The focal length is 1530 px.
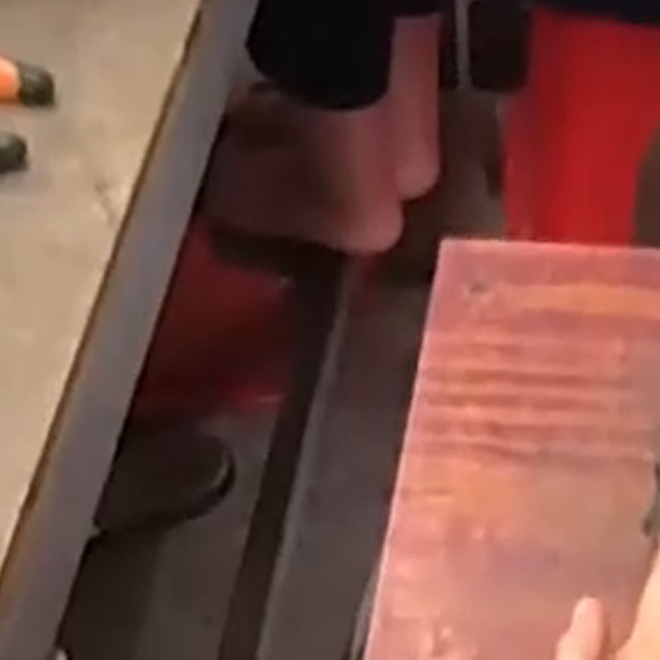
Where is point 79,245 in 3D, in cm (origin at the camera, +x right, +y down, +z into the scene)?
(-9.5, -3.2, 58.5)

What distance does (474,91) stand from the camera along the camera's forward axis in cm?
155.5

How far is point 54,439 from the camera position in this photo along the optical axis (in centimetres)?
53.8

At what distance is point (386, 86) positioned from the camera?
125.1cm

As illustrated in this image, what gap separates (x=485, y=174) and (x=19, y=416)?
101.7cm

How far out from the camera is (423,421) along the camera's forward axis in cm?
56.6

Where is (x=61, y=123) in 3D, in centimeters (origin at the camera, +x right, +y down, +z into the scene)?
(-10.9, -8.4, 63.2)

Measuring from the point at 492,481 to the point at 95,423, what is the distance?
0.150m

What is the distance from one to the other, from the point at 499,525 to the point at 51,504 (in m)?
0.159

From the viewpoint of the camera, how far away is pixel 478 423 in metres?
0.563

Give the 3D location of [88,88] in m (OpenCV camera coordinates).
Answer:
(-0.100, -0.099, 0.642)

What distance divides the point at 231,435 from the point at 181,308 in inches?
4.63

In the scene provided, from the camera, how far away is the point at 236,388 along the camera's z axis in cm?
131.3

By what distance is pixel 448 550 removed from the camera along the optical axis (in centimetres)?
53.3

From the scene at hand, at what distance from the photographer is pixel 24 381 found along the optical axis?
54.4 centimetres

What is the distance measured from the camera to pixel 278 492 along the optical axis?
1170 millimetres

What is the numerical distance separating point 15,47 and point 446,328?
8.94 inches
